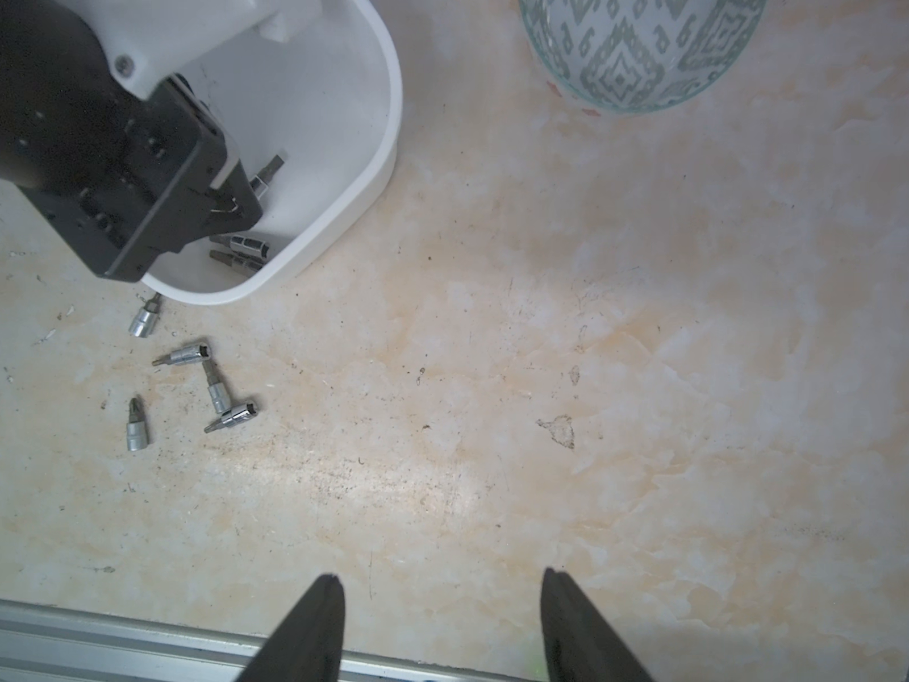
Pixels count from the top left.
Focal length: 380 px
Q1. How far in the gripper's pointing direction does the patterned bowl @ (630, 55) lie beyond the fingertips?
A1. 21.1cm.

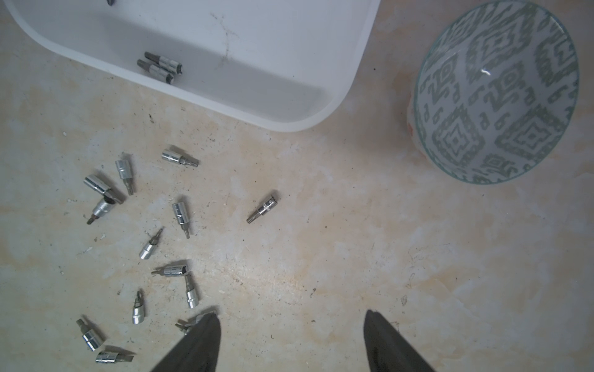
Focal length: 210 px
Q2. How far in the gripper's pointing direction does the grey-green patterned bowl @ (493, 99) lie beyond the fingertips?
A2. 14.4cm.

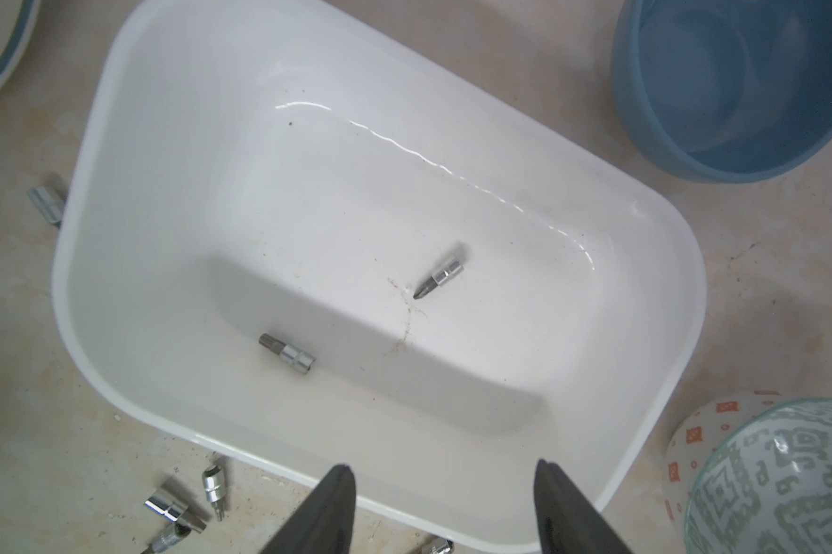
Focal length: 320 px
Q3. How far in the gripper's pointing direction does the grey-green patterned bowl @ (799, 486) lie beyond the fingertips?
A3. 6.5cm.

